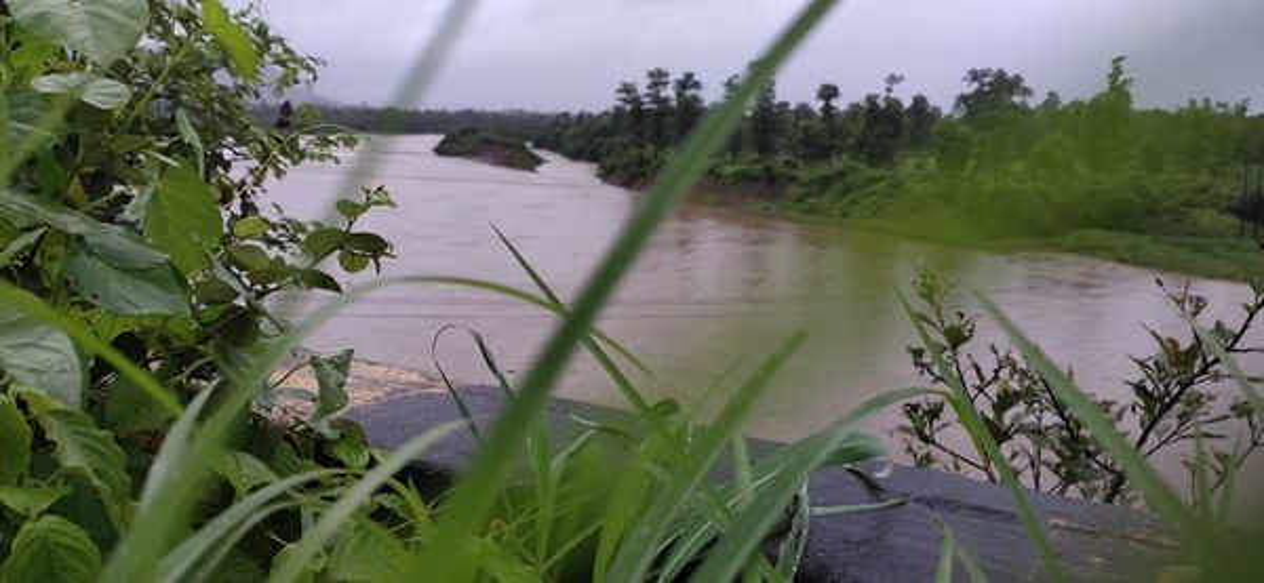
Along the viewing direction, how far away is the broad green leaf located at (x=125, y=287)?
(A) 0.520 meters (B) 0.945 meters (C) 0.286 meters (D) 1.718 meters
(B)
